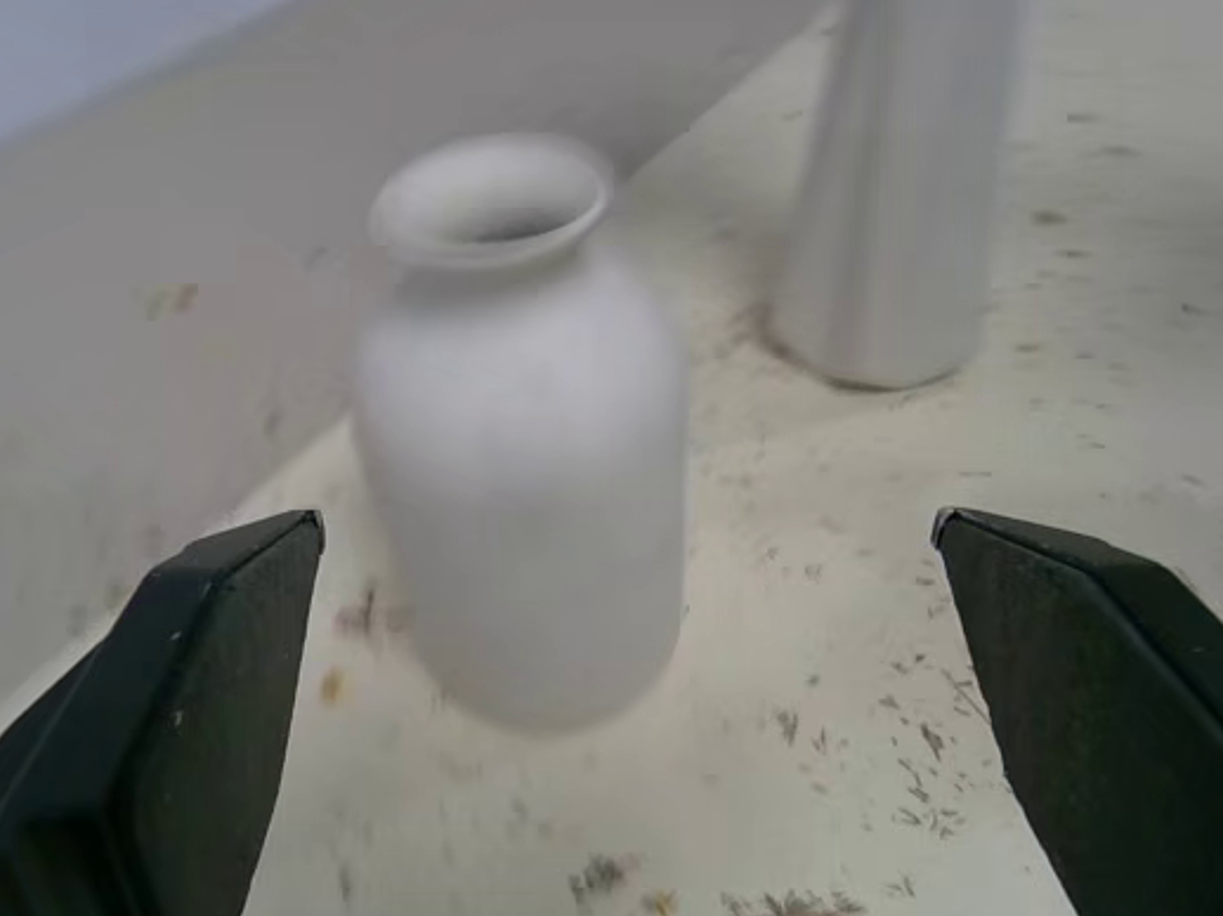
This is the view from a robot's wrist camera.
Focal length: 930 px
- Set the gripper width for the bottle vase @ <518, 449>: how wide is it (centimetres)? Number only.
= 7.0
